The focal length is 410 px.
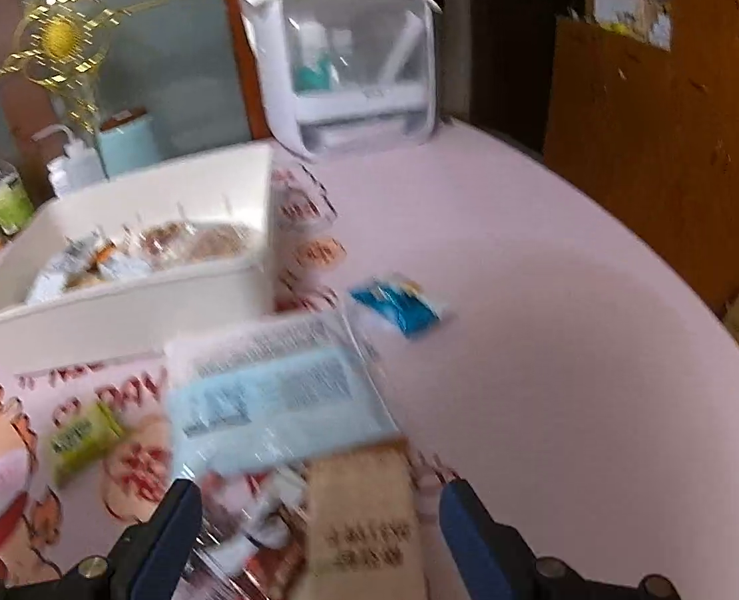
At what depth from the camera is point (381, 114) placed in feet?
1.903

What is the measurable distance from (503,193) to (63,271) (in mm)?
532

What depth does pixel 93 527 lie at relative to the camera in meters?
0.190

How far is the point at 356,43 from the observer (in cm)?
51.7

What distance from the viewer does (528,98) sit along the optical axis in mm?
2549

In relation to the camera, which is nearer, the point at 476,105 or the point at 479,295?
the point at 479,295

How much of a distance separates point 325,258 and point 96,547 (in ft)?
1.056

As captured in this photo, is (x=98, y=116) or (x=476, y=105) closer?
(x=98, y=116)

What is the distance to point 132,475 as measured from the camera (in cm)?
22.2

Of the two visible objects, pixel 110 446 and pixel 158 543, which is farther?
pixel 110 446

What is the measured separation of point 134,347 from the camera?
29.1 centimetres

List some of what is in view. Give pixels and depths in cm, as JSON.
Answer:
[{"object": "tan flat packet", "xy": [363, 558], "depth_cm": 16.7}, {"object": "pink table", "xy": [552, 345], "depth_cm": 31.2}, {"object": "pale blue bag", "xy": [276, 398], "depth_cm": 24.4}]

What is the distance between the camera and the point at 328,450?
223 millimetres

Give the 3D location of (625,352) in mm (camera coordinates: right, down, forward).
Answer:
(228, 34, 308)

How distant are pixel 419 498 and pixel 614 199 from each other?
198.7 cm

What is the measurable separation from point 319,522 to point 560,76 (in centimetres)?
227.8

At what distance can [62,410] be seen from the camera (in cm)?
26.2

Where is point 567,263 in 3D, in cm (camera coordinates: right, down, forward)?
(21.1, -4.6, 40.0)
